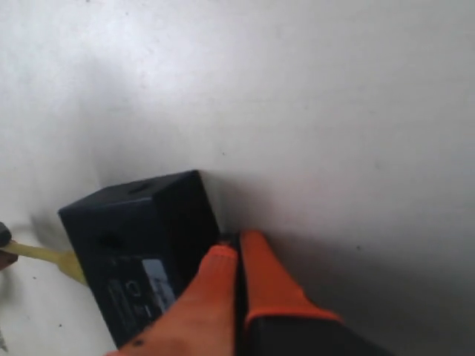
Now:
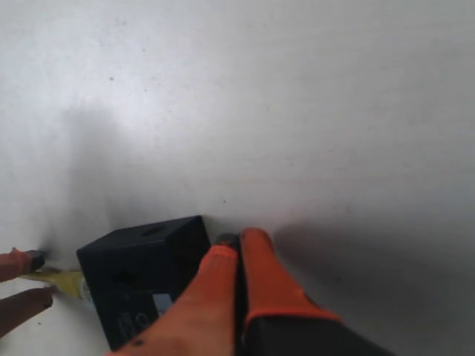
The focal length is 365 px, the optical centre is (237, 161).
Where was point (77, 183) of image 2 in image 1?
[59, 131]
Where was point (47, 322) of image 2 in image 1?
[41, 280]
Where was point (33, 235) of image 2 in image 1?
[18, 188]
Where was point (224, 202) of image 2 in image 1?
[224, 154]
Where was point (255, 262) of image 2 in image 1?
on the gripper
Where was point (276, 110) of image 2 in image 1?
[290, 33]
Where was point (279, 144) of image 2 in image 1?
[293, 80]
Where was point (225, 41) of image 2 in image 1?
out of view
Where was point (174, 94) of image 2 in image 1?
[163, 17]
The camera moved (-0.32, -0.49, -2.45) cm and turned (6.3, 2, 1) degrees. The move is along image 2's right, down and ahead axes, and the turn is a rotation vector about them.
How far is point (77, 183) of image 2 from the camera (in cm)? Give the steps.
Match in image 1: (59, 131)
Lens distortion: small
Without the rotation = (59, 131) rotated by (-6.3, -2, -1) degrees = (43, 174)
Parallax in x = 43 - 77 = -34 px
Pixels from centre = 43 - 237 = -194 px
Depth = (focal length * move right - pixels from centre * move ahead) / parallax = (365 * (-0.32) - (-194) * (-2.45)) / (-34) = (-116.8 - 475.3) / (-34) = -592.1 / (-34) = 17.4 cm
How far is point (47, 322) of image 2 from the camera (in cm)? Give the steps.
Match in image 1: (41, 280)
Lens distortion: small
Without the rotation = (41, 280) rotated by (-6.3, -2, -1) degrees = (18, 333)
Parallax in x = 18 - 47 = -29 px
Pixels from centre = 18 - 237 = -219 px
Depth = (focal length * move right - pixels from centre * move ahead) / parallax = (365 * (-0.32) - (-219) * (-2.45)) / (-29) = (-116.8 - 536.55) / (-29) = -653.35 / (-29) = 22.5 cm
